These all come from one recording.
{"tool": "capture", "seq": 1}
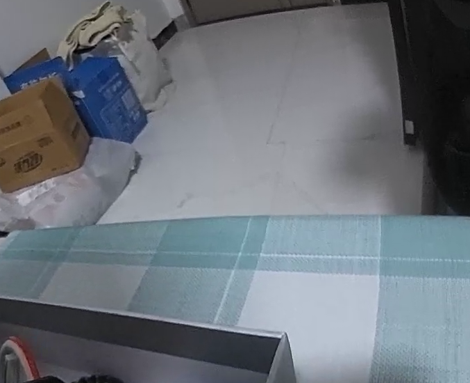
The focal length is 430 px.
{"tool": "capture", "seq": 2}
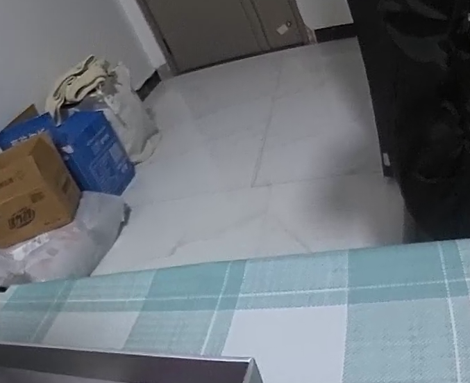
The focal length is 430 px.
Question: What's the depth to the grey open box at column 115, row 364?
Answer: approx. 0.17 metres

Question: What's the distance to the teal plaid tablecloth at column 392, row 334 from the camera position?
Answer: approx. 0.21 metres

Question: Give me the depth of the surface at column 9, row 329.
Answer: approx. 0.30 metres

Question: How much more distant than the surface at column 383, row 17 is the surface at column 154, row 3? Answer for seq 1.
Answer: approx. 0.36 metres

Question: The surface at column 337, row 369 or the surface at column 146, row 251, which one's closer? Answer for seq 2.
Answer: the surface at column 337, row 369

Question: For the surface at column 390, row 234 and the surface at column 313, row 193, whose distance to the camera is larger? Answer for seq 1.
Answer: the surface at column 313, row 193

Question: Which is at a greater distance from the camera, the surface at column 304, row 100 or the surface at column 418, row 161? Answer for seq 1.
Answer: the surface at column 304, row 100

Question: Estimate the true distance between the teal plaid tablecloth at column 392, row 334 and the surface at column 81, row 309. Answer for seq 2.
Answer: approx. 0.22 metres

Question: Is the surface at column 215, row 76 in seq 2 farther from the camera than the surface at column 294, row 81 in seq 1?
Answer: yes

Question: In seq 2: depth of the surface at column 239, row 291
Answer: approx. 0.27 metres

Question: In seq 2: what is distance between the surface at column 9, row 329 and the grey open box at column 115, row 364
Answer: approx. 0.18 metres

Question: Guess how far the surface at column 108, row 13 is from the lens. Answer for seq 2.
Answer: approx. 2.13 metres

